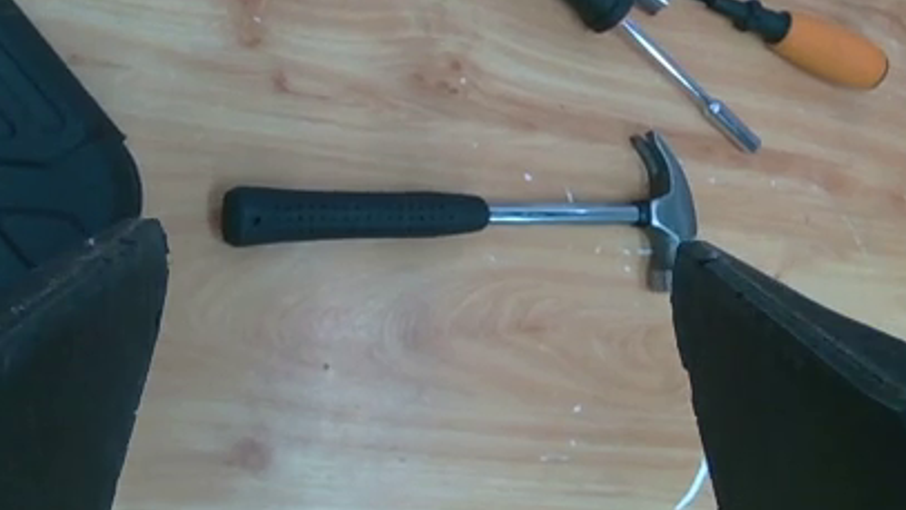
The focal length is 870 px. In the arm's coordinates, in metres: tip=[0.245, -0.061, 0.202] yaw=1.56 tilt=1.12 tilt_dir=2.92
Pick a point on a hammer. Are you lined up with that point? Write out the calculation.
Hammer: pixel (259, 214)
Spot straight below the gripper: (214, 281)
Error right in the picture ≈ 0.012 m
Error up in the picture ≈ 0.024 m
Picture right, in the arm's axes = (cos(yaw), sin(yaw)) = (cos(1.56), sin(1.56)) = (0.011, 1.000)
Picture up, in the arm's axes = (-sin(yaw), cos(yaw)) = (-1.000, 0.011)
Move = error right × picture right + error up × picture up = 0.012 × (0.011, 1.000) + 0.024 × (-1.000, 0.011) = (-0.024, 0.012) m
New position = tip + move = (0.245, -0.061) + (-0.024, 0.012) = (0.221, -0.049) m
Distance to move = √((-0.024)² + 0.012²) = 0.027 m
Lined up (within 0.02 m)? 0.027 ≥ 0.02, so no
